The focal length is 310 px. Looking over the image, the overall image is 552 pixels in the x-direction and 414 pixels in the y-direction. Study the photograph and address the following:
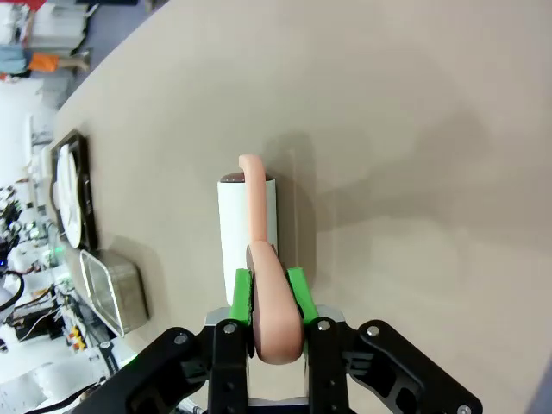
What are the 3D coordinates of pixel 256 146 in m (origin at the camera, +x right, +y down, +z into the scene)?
(-0.017, -0.055, 0.258)

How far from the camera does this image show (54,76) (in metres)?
3.814

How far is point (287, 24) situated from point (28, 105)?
558.6cm

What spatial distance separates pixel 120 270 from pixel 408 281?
41.7 centimetres

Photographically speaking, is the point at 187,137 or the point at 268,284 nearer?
the point at 268,284

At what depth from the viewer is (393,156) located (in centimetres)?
18.6

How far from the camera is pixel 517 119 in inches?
5.15

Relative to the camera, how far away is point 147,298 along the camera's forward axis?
46.8 cm

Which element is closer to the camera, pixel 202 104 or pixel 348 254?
pixel 348 254

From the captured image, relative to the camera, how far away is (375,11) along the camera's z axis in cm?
16.9

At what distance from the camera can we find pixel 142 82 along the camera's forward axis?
14.67 inches

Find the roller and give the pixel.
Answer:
(246,224)

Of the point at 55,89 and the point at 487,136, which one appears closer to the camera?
the point at 487,136

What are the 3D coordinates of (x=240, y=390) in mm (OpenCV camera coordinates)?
(-10, 50, 77)

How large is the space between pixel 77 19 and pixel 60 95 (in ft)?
4.475

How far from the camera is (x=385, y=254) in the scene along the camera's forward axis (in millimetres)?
201

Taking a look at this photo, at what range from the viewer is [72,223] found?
27.68 inches

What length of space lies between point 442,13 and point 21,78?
228.04 inches
